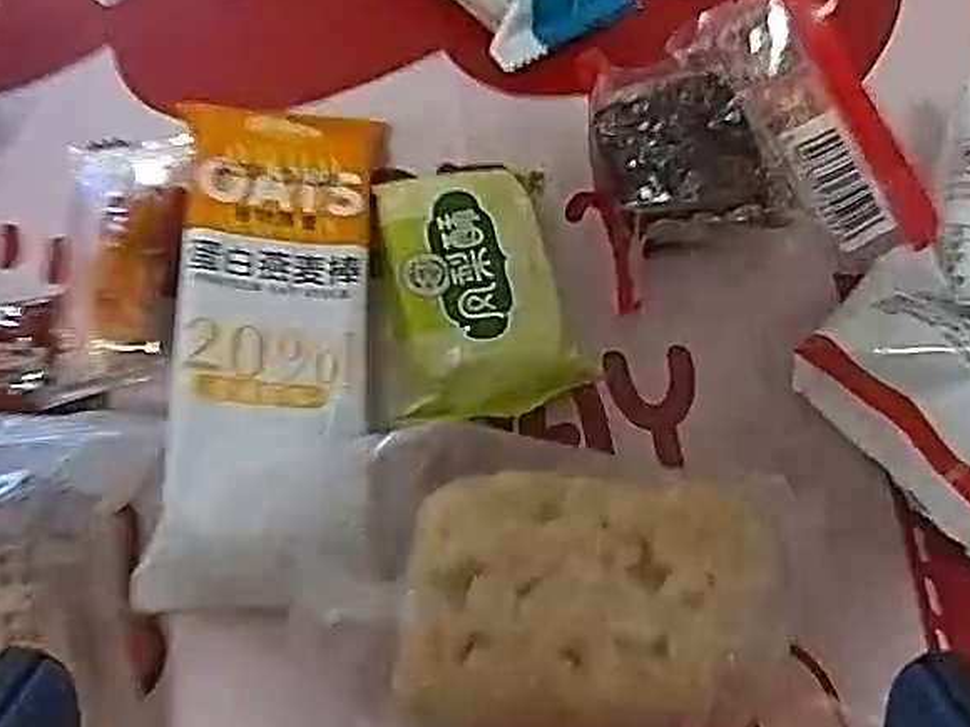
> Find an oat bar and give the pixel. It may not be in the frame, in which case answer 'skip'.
(268, 331)
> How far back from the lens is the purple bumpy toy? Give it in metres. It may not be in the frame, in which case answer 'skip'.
skip
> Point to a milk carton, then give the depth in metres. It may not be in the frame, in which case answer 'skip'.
skip
